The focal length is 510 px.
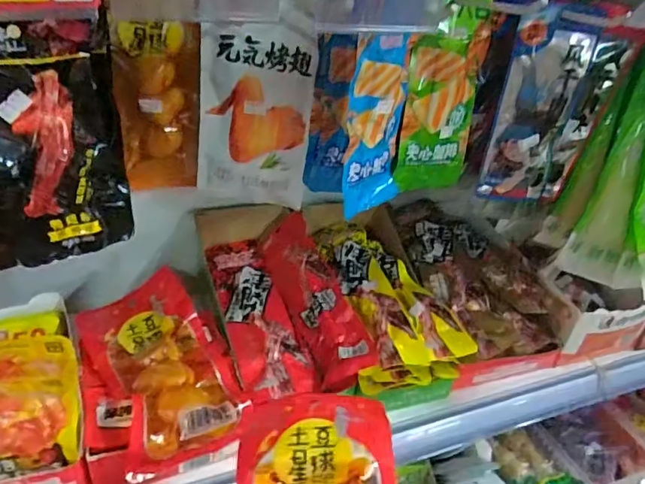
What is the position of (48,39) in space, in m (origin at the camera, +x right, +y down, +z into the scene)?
(-0.181, -0.134, 0.338)

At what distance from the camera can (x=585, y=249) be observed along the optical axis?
21.50 inches

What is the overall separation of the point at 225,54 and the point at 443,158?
24.2cm

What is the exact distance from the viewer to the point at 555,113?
19.81 inches

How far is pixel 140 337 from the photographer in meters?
0.533

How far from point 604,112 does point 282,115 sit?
1.068 ft

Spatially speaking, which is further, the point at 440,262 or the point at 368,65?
the point at 440,262

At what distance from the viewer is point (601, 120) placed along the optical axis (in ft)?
1.714

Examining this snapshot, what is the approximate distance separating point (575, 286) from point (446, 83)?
0.371m

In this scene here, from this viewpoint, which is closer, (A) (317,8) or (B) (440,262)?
(A) (317,8)

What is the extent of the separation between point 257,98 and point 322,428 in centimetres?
30.7

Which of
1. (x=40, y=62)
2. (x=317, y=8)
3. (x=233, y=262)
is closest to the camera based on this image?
(x=40, y=62)

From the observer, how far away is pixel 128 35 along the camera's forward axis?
19.13 inches

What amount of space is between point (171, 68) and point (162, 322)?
26.2 cm

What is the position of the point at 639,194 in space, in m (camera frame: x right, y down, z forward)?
(0.313, -0.047, 0.505)

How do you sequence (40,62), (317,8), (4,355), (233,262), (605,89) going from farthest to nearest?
(233,262), (605,89), (317,8), (4,355), (40,62)

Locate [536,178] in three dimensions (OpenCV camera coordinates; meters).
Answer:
(0.226, -0.067, 0.540)

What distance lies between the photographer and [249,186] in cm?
54.9

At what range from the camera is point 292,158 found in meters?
0.529

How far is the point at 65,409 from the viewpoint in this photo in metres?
0.418

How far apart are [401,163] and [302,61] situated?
0.140m

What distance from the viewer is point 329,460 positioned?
14.42 inches
